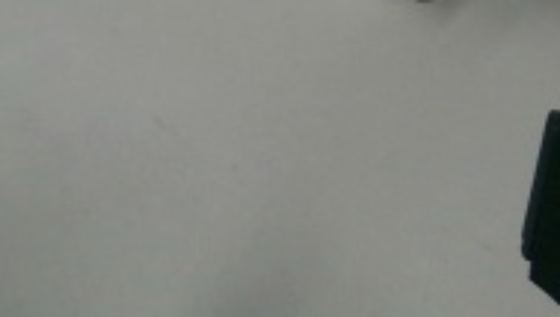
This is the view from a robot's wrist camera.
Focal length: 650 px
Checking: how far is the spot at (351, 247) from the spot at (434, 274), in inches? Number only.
1.0
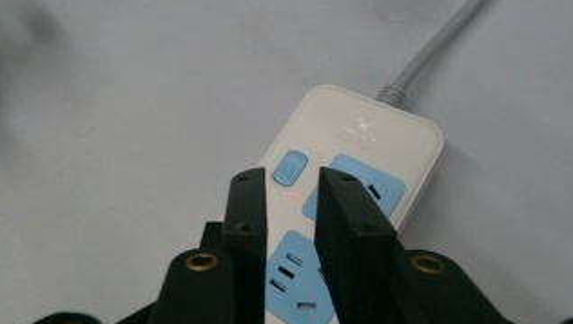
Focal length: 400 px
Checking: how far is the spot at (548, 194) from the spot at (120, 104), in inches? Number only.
10.0
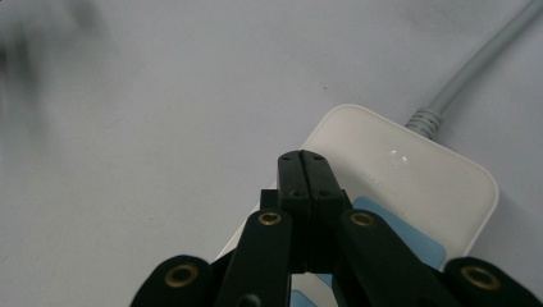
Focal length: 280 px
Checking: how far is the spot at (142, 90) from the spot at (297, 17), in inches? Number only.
4.8
